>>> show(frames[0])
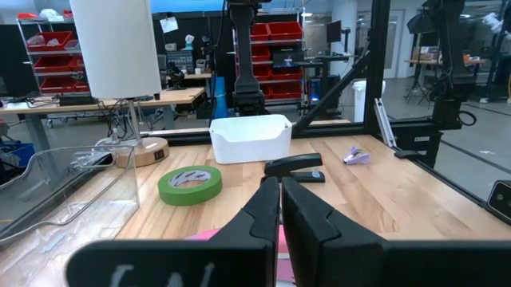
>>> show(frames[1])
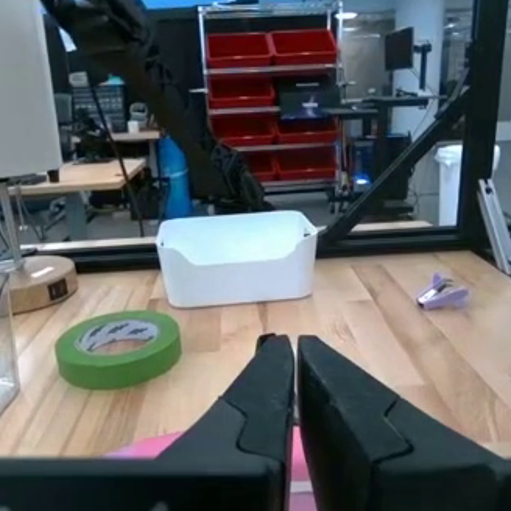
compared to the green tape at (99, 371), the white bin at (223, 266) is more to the right in this shot.
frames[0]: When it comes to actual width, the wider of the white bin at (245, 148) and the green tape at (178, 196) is the white bin.
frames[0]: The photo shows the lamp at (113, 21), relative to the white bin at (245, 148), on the left.
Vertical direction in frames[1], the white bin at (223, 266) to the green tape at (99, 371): down.
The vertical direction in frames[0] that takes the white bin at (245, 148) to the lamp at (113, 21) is up.
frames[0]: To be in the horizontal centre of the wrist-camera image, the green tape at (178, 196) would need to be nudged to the right.
